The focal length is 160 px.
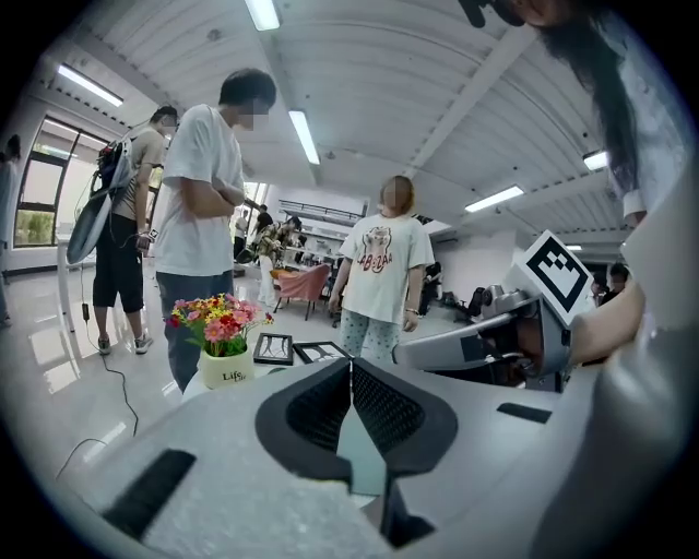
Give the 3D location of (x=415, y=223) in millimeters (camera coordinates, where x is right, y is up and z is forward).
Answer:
(389, 325, 909)

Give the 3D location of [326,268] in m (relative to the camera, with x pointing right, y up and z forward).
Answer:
(-0.328, 0.142, 2.271)

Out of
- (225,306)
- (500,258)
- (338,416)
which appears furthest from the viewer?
(500,258)

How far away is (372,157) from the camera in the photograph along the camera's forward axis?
2.465 meters

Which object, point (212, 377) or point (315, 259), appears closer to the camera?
point (212, 377)

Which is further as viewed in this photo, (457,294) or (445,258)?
(445,258)

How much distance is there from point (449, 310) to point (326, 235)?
4.131 meters

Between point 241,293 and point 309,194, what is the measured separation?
327.1 centimetres

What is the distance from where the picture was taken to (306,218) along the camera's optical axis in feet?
12.606

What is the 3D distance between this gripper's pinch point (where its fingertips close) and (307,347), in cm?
44.0

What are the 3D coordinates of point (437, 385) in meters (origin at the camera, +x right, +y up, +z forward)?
(0.040, -0.050, 0.063)

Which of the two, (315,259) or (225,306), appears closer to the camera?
(225,306)

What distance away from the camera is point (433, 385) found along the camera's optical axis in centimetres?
6.3

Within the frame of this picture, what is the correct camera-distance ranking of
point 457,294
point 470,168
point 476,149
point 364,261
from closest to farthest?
point 364,261 → point 476,149 → point 470,168 → point 457,294

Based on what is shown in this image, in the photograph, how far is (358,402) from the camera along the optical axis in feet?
0.303

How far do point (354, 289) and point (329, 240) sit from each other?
2.821m

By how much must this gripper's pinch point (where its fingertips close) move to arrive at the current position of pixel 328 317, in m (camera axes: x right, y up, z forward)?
(-0.358, -0.586, 2.535)

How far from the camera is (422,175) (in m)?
2.599

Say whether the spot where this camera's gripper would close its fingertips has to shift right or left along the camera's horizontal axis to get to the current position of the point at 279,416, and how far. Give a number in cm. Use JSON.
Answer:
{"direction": "left", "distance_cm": 3.3}

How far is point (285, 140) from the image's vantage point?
222.6cm

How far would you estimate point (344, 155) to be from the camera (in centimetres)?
254.6

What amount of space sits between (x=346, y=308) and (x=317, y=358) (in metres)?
0.613

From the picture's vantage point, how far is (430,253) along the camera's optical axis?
896mm

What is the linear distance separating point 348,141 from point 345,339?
9.333 ft

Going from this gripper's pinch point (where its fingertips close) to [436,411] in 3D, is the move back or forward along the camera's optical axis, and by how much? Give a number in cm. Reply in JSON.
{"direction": "back", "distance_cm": 6.5}

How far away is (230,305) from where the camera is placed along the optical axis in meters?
0.291

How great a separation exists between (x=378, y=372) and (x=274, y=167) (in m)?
4.370
